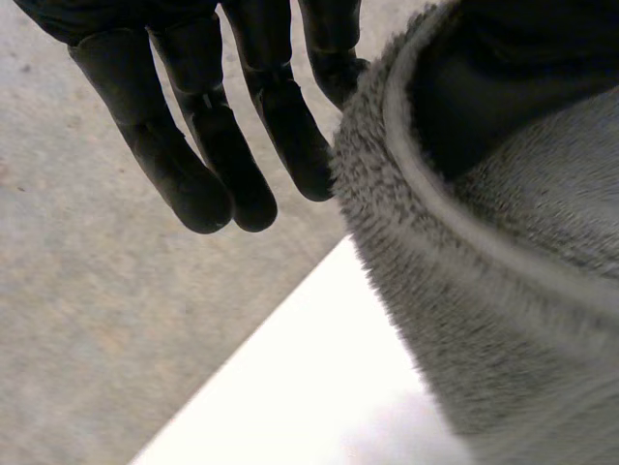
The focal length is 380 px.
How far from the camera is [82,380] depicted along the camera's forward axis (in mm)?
524

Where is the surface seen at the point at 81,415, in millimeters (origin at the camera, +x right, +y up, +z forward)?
(-319, -250, 524)

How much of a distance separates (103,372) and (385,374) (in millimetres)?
408

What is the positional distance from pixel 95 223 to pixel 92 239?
0.077 feet

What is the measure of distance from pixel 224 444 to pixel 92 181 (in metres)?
0.393

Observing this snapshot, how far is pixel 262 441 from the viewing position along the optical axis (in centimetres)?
40.8

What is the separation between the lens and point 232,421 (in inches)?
18.60

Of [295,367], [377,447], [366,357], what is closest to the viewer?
[377,447]

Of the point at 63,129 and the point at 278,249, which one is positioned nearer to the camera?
the point at 63,129

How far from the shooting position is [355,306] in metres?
0.489

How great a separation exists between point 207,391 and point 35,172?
38.9cm

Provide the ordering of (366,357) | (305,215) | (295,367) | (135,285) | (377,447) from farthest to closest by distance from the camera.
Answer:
1. (305,215)
2. (135,285)
3. (295,367)
4. (366,357)
5. (377,447)

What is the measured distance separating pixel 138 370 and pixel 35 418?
134 mm

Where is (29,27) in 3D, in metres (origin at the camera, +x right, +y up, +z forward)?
(-0.375, 0.277, 0.503)

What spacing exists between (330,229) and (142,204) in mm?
311

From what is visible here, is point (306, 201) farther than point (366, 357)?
Yes

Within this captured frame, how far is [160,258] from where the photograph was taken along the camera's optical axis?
1.861 ft

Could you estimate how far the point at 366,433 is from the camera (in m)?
0.328

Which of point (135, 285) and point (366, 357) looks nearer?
point (366, 357)

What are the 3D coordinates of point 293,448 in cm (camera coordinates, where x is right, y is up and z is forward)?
(-1.7, -20.8, 37.0)

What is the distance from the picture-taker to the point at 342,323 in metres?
0.479

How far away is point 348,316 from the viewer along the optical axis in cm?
48.3

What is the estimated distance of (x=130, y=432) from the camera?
54.8 centimetres
